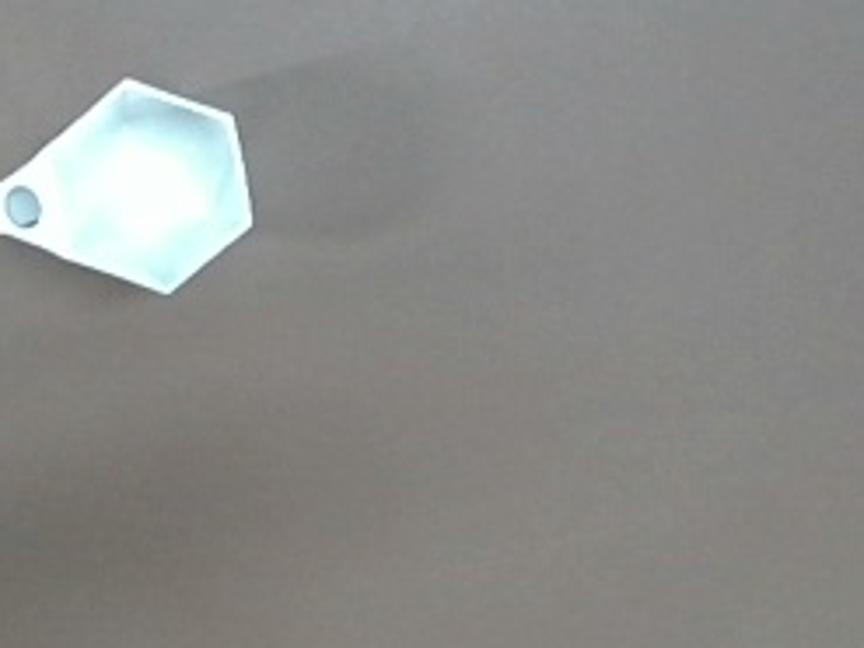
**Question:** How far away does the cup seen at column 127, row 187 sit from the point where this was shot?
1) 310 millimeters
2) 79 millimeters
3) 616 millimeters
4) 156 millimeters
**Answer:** 3) 616 millimeters

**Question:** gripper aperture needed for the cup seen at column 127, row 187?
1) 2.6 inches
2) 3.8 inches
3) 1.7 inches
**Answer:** 2) 3.8 inches

